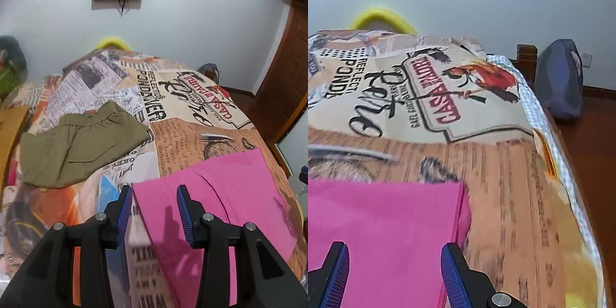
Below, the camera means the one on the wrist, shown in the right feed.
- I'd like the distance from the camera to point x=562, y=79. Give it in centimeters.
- ~130.7 cm
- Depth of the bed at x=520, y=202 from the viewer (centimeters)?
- ~28.4 cm
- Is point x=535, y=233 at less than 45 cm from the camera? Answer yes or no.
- yes
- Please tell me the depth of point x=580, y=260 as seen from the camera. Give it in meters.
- ~0.258 m
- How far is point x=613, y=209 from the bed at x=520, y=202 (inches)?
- ~36.7 in
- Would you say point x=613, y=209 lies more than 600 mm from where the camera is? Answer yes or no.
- yes
